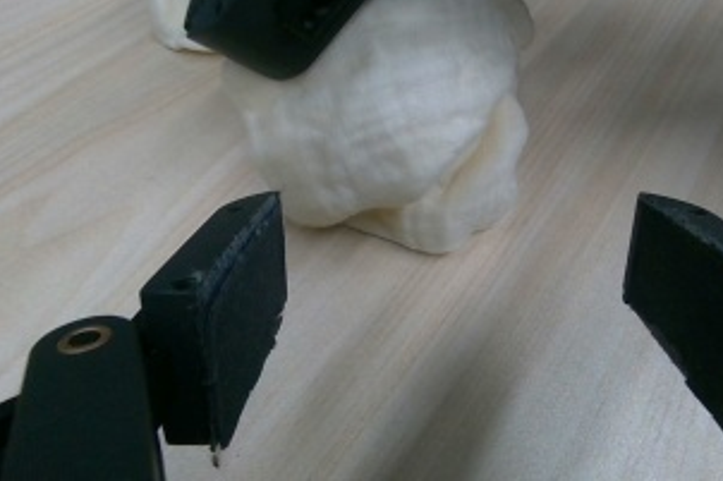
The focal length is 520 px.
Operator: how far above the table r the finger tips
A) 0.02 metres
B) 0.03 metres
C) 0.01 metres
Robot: B
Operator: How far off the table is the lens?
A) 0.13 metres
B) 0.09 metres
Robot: A
